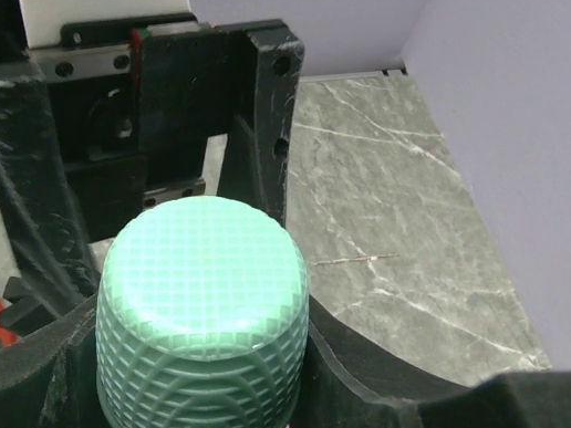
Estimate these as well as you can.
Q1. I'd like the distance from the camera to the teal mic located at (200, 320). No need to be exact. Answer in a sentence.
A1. In camera coordinates, the teal mic located at (200, 320) has a depth of 7 centimeters.

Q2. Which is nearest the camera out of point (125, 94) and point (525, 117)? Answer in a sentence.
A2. Looking at point (125, 94) and point (525, 117), what sits nearer the lens is point (125, 94).

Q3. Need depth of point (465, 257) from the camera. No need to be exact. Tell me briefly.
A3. Judging by eye, point (465, 257) is 59 centimeters from the camera.

